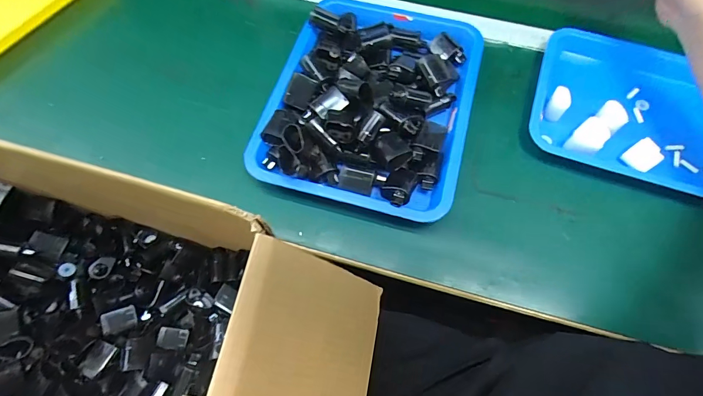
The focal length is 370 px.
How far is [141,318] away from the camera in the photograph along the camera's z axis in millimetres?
547

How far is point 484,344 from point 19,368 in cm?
56.7

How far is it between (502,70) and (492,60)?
0.02 m

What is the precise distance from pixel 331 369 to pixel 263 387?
0.278 ft

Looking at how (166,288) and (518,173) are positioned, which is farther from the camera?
(166,288)

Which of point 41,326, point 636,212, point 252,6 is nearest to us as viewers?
point 636,212

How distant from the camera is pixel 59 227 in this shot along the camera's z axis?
0.53 meters

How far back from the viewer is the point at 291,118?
0.49m

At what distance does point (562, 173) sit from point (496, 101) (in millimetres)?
140

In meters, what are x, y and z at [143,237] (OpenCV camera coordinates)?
(-0.319, 0.061, 0.582)

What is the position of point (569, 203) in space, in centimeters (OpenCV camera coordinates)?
(28.0, 0.7, 47.0)

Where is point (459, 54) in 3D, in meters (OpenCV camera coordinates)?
(0.160, -0.212, 0.547)

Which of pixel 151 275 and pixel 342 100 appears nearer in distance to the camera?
pixel 342 100

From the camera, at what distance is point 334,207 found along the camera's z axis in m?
0.48

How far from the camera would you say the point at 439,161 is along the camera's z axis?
0.48 metres

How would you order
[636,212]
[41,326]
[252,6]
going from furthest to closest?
[252,6] → [41,326] → [636,212]

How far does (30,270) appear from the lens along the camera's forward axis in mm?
511

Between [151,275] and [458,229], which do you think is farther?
[151,275]

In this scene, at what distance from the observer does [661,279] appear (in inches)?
17.03

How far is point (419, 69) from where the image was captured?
1.699 feet

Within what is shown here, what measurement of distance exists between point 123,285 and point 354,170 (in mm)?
377

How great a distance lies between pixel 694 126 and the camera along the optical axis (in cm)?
53.6

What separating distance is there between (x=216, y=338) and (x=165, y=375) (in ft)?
0.31
